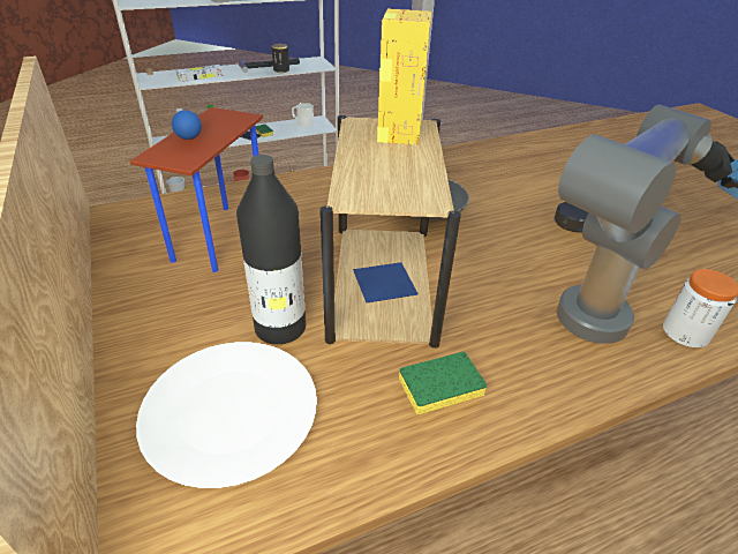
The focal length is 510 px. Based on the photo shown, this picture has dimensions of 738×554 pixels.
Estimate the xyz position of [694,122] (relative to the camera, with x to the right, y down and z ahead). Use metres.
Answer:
(0.642, -0.303, 1.009)

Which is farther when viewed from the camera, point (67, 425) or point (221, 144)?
point (221, 144)

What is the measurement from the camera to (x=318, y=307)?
922 millimetres

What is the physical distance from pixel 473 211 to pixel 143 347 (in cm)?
75.7

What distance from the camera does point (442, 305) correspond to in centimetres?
79.2

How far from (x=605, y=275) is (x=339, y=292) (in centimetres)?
45.3

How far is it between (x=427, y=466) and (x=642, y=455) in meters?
1.179

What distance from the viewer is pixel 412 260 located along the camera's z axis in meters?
1.030

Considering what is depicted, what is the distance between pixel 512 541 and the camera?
4.390ft

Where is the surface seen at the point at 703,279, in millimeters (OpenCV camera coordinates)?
(538, 5, 823)

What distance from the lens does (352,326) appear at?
879 mm

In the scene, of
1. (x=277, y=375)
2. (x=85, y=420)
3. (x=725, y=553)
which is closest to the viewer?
(x=85, y=420)

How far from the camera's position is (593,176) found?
0.633m

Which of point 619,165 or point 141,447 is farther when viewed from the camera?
point 141,447

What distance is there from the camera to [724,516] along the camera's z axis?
1407mm

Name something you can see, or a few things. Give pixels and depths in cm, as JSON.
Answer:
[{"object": "tile", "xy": [384, 282], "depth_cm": 97.0}, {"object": "can", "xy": [570, 217], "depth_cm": 112.2}, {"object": "box", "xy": [403, 75], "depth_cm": 79.8}, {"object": "ball", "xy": [186, 125], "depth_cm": 89.3}]

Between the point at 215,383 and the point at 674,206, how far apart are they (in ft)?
3.698

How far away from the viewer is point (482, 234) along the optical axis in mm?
1120
